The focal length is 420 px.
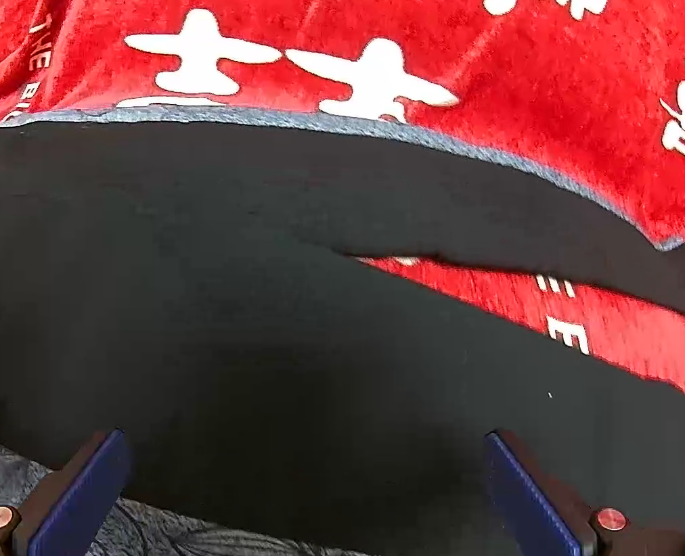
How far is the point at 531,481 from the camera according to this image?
0.08 m

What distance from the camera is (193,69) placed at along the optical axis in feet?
1.31

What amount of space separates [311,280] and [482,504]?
0.13 meters

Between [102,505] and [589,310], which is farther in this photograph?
[589,310]

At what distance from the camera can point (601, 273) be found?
28.2cm

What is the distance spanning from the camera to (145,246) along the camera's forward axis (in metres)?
0.20

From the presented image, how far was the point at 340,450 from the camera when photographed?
16.0 centimetres

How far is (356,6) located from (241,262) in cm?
31.0

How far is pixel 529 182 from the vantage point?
1.124 ft

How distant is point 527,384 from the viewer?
187 mm

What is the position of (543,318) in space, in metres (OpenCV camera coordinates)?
(0.126, 0.023, 0.241)

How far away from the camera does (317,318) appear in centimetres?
19.0

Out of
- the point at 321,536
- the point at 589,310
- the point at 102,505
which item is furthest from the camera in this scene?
the point at 589,310

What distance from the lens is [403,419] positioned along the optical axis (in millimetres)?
171

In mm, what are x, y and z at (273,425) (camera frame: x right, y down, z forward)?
(-28, 60, 162)

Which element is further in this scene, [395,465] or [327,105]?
[327,105]

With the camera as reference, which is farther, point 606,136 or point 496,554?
point 606,136

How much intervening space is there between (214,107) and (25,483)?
32.3 cm

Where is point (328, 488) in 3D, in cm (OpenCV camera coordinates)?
(-0.4, 8.3, 15.1)

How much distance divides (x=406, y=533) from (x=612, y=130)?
475mm

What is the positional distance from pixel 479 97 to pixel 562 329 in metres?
0.27

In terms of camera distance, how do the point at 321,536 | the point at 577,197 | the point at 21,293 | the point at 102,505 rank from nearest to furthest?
the point at 102,505 → the point at 321,536 → the point at 21,293 → the point at 577,197

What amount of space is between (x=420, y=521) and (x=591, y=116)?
1.470ft
